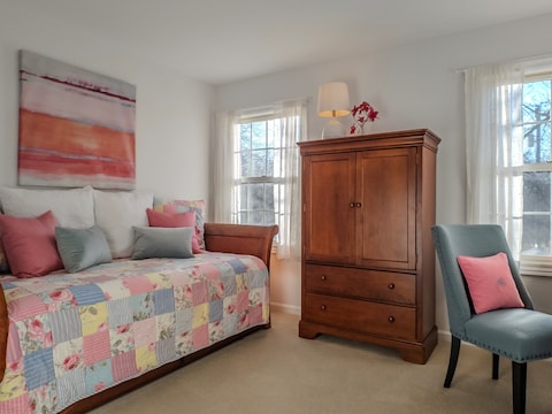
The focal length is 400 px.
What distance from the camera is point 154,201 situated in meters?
3.68

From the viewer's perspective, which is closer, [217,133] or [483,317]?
[483,317]

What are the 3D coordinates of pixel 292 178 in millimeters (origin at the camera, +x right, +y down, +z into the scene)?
(157, -265, 3772)

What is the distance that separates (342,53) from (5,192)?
2.77m

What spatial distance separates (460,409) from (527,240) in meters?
1.44

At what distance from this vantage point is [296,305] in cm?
384

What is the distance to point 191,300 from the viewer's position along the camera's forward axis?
252 centimetres

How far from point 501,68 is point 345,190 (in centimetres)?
140

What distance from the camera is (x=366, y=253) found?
2.85 meters

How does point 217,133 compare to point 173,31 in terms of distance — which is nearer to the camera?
point 173,31

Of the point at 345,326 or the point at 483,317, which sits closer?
the point at 483,317

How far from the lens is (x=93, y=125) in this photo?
10.3ft

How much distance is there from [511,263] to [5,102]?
340 cm

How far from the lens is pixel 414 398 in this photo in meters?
2.12

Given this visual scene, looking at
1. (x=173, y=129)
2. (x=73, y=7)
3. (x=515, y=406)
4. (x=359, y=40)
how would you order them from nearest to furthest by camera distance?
1. (x=515, y=406)
2. (x=73, y=7)
3. (x=359, y=40)
4. (x=173, y=129)

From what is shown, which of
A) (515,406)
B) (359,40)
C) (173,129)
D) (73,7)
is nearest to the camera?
(515,406)

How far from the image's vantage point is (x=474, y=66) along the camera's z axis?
2.97 metres

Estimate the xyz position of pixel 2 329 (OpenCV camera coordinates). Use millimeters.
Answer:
(-1110, 498, 1627)

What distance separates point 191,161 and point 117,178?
0.91 m

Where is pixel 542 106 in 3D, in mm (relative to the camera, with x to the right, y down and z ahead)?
(1878, -710, 2824)

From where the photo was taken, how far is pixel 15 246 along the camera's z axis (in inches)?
87.2

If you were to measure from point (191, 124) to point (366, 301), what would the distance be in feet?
8.10

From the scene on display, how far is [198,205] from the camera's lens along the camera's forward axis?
12.1 feet
